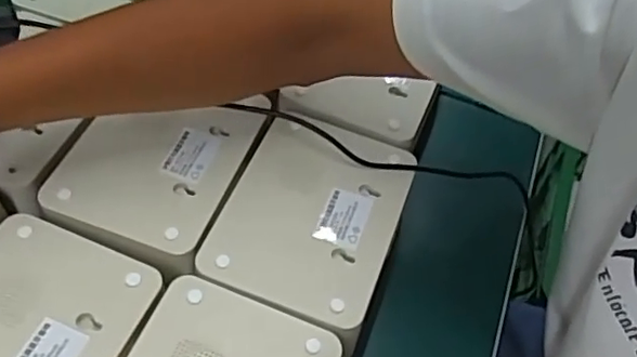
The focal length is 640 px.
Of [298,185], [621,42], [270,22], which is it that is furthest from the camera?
[298,185]

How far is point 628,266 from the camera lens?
31.0 centimetres

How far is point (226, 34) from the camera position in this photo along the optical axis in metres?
0.37

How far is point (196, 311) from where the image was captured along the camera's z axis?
0.35 metres

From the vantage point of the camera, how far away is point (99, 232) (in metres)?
0.38

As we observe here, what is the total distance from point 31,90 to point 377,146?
21.5cm

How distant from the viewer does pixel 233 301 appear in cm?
35.8

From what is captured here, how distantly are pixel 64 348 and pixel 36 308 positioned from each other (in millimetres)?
29

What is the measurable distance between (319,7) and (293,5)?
0.01 m

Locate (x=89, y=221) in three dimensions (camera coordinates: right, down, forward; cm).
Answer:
(-13.4, 2.5, 37.7)

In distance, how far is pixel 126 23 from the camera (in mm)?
347

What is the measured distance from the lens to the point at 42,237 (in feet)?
1.21

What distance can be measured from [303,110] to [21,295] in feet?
0.69

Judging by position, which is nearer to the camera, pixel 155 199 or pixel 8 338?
pixel 8 338

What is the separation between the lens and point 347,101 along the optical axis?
459 mm

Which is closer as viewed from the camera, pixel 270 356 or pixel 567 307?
pixel 270 356

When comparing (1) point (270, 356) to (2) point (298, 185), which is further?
(2) point (298, 185)

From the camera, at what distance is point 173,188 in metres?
0.40

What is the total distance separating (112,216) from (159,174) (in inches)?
1.64

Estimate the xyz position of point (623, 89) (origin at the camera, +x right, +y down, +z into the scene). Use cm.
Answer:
(14.4, -4.2, 30.4)

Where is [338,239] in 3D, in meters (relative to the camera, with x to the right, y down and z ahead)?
(0.012, 0.037, 0.390)

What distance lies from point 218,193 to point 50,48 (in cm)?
12.6

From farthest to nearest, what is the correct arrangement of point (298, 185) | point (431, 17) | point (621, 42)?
point (298, 185)
point (431, 17)
point (621, 42)
